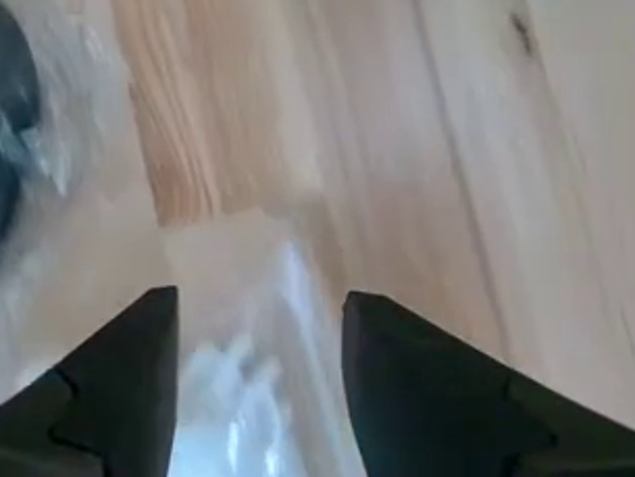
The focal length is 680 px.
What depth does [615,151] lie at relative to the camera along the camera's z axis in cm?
18.6

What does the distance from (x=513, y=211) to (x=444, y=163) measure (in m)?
0.021

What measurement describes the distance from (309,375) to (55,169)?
0.274 feet

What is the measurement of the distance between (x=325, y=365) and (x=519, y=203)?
0.210 ft

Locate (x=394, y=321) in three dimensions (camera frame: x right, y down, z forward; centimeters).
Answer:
(1.0, 1.1, 9.5)

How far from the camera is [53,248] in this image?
0.549 feet

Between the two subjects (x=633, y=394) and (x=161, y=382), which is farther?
(x=633, y=394)

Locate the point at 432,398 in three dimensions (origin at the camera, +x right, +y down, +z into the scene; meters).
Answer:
(0.012, 0.017, 0.077)

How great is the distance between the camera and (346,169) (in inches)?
6.97

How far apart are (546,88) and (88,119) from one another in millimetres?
118

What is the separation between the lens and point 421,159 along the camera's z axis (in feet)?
0.589

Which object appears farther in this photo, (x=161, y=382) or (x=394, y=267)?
(x=394, y=267)

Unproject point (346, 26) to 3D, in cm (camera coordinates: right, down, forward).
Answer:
(0.7, -5.5, 17.7)

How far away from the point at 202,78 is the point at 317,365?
79mm

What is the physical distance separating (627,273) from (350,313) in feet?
0.361

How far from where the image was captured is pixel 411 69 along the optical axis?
0.179 metres

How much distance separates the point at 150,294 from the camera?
99 mm

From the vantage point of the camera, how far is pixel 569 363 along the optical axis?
184 millimetres

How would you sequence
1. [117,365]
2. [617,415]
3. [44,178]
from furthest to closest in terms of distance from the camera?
1. [617,415]
2. [44,178]
3. [117,365]

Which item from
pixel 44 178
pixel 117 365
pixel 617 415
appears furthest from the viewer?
pixel 617 415

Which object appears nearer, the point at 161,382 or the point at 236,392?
the point at 161,382

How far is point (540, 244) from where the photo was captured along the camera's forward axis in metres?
0.183

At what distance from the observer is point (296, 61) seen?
0.175 metres
